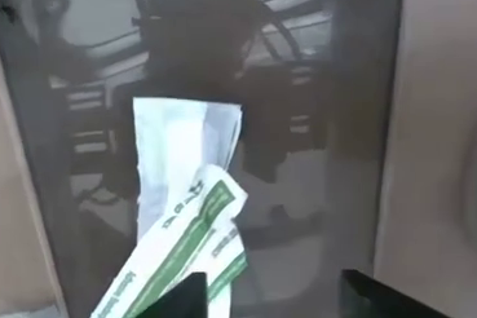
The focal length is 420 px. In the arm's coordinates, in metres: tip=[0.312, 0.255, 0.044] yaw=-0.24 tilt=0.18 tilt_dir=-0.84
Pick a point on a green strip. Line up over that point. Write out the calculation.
Green strip: pixel (219, 199)
Where the gripper would land: (242, 212)
Gap right in the picture ≈ -0.011 m
Gap up in the picture ≈ 0.014 m
Picture right, in the arm's axes = (cos(yaw), sin(yaw)) = (cos(-0.24), sin(-0.24)) = (0.971, -0.238)
Picture up, in the arm's axes = (-sin(yaw), cos(yaw)) = (0.238, 0.971)
Move = gap right × picture right + gap up × picture up = -0.011 × (0.971, -0.238) + 0.014 × (0.238, 0.971) = (-0.007, 0.016) m
New position = tip + move = (0.312, 0.255) + (-0.007, 0.016) = (0.305, 0.271) m
Length of the move = √((-0.007)² + 0.016²) = 0.017 m
Lined up before moving (within 0.02 m)? 0.017 < 0.02, so yes
